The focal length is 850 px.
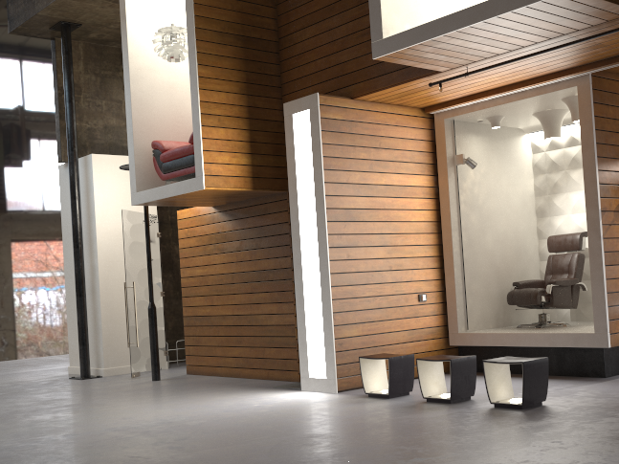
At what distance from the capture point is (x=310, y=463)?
5234mm

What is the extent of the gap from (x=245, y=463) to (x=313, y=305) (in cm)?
357

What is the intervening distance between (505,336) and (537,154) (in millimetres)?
2796

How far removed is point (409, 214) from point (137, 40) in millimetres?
4002

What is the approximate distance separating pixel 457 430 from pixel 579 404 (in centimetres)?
143

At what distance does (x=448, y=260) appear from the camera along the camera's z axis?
970 cm

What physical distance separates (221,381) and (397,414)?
13.1ft

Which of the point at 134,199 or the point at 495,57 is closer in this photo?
the point at 495,57

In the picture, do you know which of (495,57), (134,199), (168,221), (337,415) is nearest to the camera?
(337,415)

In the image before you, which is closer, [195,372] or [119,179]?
[195,372]

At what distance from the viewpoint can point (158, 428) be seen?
7049mm

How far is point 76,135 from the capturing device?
40.3ft

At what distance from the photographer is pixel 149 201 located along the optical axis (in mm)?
10045

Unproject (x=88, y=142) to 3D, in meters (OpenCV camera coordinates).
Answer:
(-3.38, -1.37, 13.09)

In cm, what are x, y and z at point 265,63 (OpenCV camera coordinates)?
(-51, -194, 988)

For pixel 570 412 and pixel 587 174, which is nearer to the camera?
pixel 570 412

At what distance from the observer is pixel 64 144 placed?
42.1 ft

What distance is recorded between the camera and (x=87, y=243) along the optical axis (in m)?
12.4

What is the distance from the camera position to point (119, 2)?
1155cm

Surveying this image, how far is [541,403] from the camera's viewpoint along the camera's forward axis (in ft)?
22.8

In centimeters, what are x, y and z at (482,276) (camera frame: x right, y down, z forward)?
(204, 53, 996)

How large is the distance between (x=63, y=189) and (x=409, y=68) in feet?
21.9

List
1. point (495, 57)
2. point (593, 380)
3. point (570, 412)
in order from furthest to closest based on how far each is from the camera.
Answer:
point (593, 380), point (495, 57), point (570, 412)
